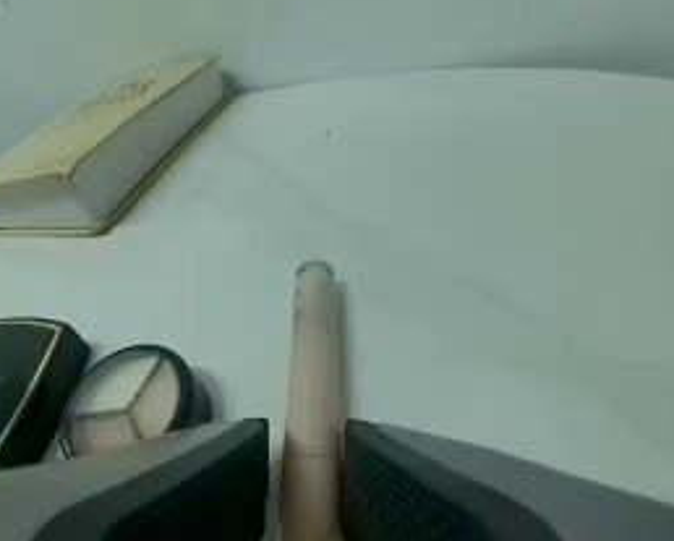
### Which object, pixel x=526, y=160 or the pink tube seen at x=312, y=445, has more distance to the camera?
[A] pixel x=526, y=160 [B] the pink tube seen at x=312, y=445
[A] pixel x=526, y=160

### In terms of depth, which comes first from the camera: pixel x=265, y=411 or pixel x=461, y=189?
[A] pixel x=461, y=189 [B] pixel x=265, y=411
[B] pixel x=265, y=411

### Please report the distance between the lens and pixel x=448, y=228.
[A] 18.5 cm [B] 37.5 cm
[A] 18.5 cm

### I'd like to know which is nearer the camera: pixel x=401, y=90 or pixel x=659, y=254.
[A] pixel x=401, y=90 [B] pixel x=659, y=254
[B] pixel x=659, y=254

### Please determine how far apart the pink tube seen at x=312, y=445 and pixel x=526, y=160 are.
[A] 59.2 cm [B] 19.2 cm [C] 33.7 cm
[B] 19.2 cm

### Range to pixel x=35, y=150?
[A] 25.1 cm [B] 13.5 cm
[A] 25.1 cm

